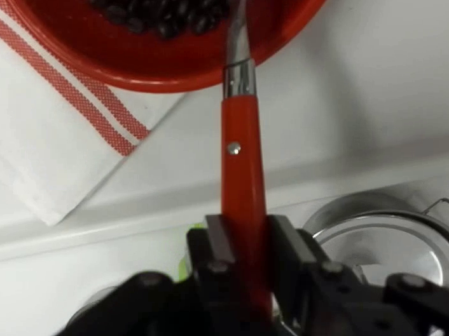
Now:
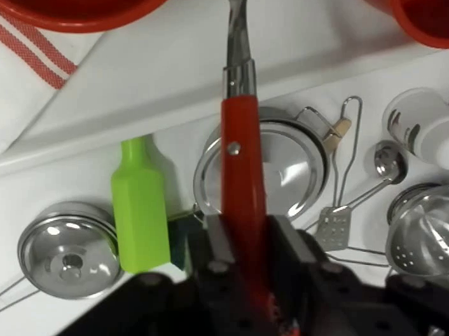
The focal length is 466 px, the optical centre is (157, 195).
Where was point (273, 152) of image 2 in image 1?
[386, 250]
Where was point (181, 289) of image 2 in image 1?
on the gripper
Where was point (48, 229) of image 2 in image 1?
hidden
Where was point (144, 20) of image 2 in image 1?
hidden
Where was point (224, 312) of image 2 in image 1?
on the gripper
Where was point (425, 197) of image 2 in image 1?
out of view
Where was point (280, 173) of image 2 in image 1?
hidden
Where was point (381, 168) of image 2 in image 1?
out of view
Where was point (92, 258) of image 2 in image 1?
out of view
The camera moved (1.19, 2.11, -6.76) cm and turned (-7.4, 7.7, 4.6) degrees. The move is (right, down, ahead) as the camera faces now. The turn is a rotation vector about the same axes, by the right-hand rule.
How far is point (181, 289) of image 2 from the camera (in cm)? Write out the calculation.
Same point in image 1: it moves with the camera, so can't triangulate
Depth by eye ≈ 12.6 cm
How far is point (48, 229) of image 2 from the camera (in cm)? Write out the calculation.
Same point in image 1: hidden, so can't triangulate
Depth by eye ≈ 41.7 cm
